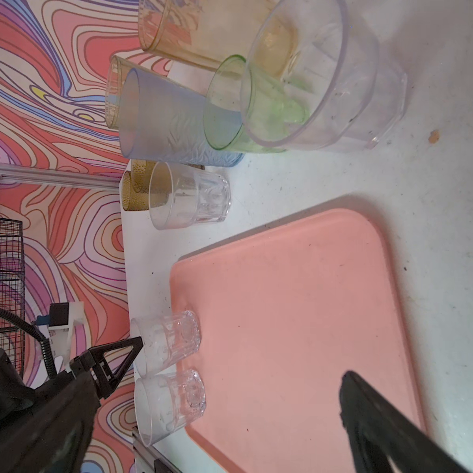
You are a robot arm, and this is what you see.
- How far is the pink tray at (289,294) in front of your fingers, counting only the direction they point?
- Approx. 151 mm.
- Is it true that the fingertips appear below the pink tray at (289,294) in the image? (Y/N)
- Y.
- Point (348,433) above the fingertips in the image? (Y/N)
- N.
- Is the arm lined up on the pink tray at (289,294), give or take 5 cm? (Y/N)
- N
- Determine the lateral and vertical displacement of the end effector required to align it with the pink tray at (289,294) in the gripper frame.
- 80 mm to the right / 82 mm down.
